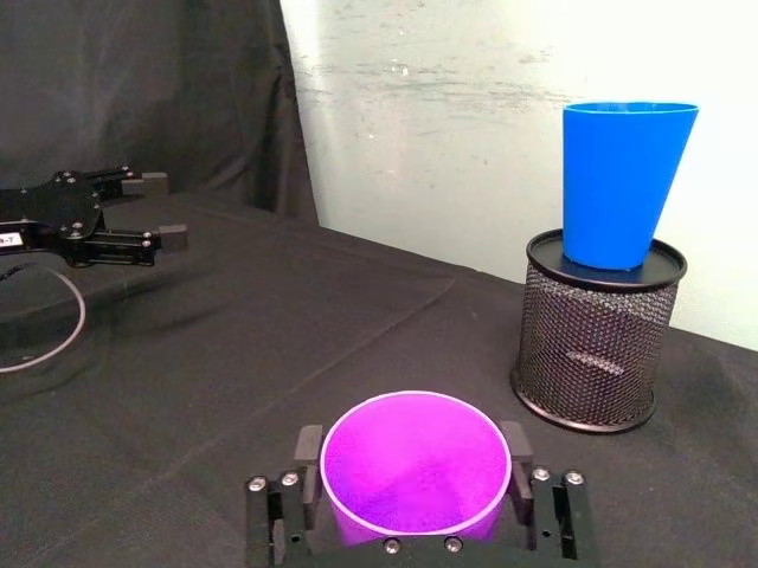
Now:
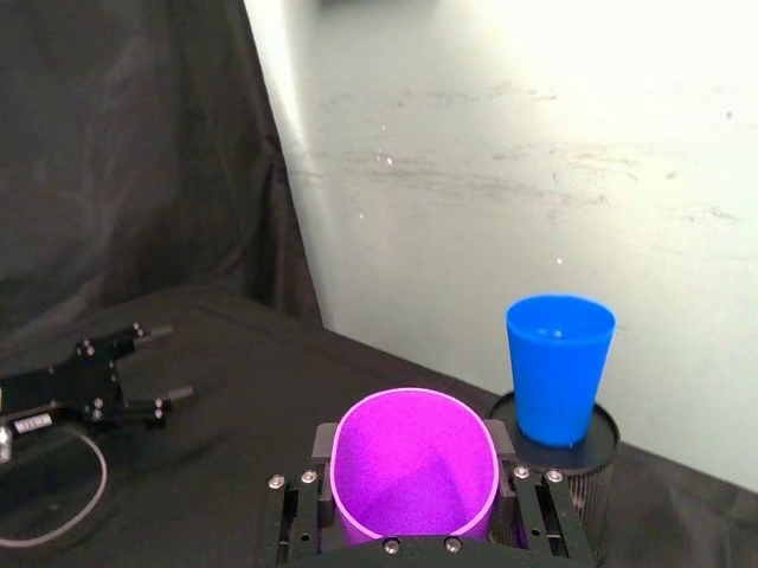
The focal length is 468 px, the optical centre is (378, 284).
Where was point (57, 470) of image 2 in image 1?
[32, 329]
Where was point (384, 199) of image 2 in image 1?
[397, 115]
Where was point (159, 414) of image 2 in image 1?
[147, 244]
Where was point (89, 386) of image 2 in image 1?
[67, 209]
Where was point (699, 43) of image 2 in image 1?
out of view
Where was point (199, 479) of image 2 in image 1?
[188, 341]
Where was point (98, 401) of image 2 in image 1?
[77, 224]
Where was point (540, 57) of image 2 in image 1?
out of view
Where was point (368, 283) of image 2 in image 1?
[375, 211]
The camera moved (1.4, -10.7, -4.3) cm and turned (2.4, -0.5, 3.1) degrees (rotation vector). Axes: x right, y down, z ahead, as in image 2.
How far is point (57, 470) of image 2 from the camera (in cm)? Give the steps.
In image 1: (32, 329)
Lens distortion: small
With the camera's turn undone = (32, 329) rotated by (-2.4, 0.5, -3.1) degrees = (40, 367)
Disparity in y = 367 - 470 = -103 px
Pixels from centre = 367 - 284 = 83 px
Depth = (focal length * move down - pixels from centre * move ahead) / disparity = (468 * (-10.7) - 83 * (-4.3)) / (-103) = (-5007.6 - (-356.9)) / (-103) = -4650.7 / (-103) = 45.2 cm
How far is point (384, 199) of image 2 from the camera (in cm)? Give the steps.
In image 1: (397, 115)
Lens distortion: small
With the camera's turn undone = (397, 115) rotated by (-2.4, 0.5, -3.1) degrees = (392, 136)
Disparity in y = 136 - 199 = -63 px
Pixels from centre = 136 - 284 = -148 px
Depth = (focal length * move down - pixels from centre * move ahead) / disparity = (468 * (-10.7) - (-148) * (-4.3)) / (-63) = (-5007.6 - 636.4) / (-63) = -5644 / (-63) = 89.6 cm
